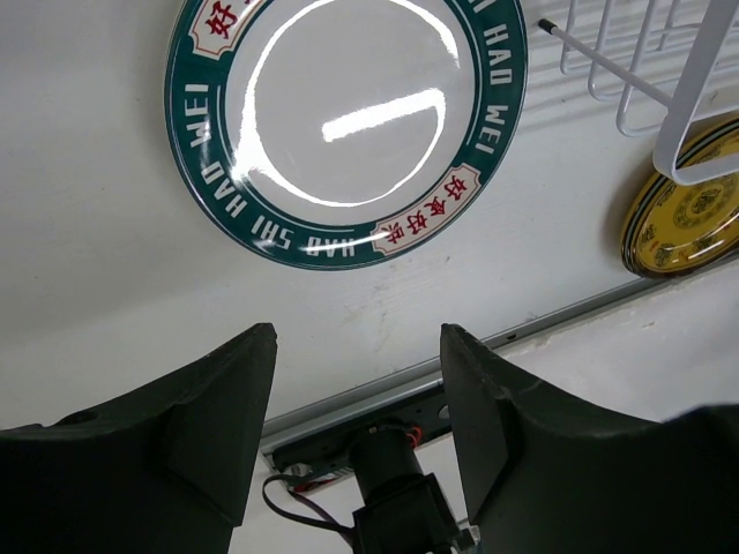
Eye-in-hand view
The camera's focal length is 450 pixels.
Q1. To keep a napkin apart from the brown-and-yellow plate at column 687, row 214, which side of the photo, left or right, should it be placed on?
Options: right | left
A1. left

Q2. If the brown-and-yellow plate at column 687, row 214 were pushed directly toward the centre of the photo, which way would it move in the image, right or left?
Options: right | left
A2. left

